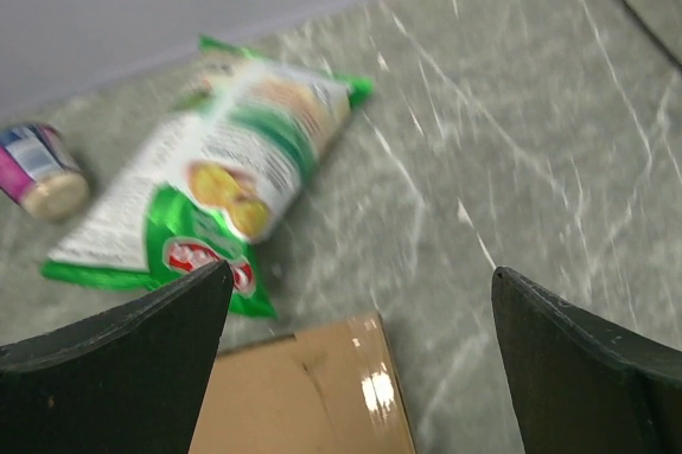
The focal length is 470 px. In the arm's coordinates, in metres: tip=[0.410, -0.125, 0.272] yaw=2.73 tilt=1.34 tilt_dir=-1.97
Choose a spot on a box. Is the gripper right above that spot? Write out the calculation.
Box: pixel (301, 422)
Going straight down, the gripper lands at: (378, 369)
Offset right in the image ≈ -0.050 m
Offset up in the image ≈ -0.035 m
Image right, in the arm's axes = (cos(yaw), sin(yaw)) = (cos(2.73), sin(2.73)) = (-0.916, 0.400)
Image up, in the arm's axes = (-sin(yaw), cos(yaw)) = (-0.400, -0.916)
Move = offset right × image right + offset up × image up = -0.050 × (-0.916, 0.400) + (-0.035) × (-0.400, -0.916) = (0.060, 0.012) m
New position = tip + move = (0.410, -0.125) + (0.060, 0.012) = (0.470, -0.113) m
Length of the move = √(0.060² + 0.012²) = 0.061 m
Lined up (within 0.02 m)? 0.061 ≥ 0.02, so no
